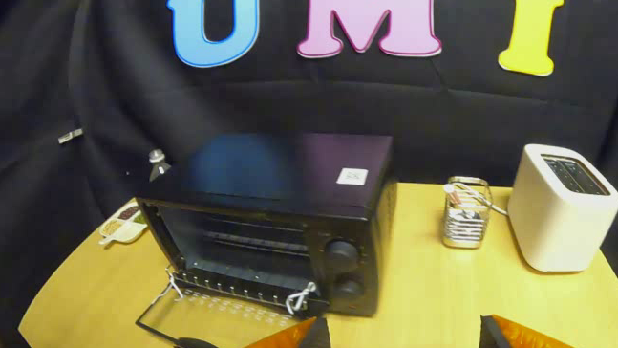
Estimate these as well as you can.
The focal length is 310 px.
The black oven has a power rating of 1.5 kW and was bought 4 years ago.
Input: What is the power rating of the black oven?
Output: The black oven is rated at 1.5 kW.
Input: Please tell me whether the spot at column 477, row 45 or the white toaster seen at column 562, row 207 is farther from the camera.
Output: the spot at column 477, row 45
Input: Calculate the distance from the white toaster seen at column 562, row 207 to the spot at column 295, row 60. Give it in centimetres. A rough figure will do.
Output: around 70 cm
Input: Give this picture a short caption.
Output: Open toaster oven on a table
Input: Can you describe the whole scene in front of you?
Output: A black toaster oven with its door open sits on a light wooden table, with a shiny metal container and a white appliance to its right. Behind them hangs a dark cloth with colorful letters on it, and my orange-tipped gripper shows at the bottom of the view.
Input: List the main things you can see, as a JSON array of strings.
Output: ["black toaster oven", "white toaster-like appliance", "metal container", "table", "black cloth", "colorful letters", "orange gripper fingers"]
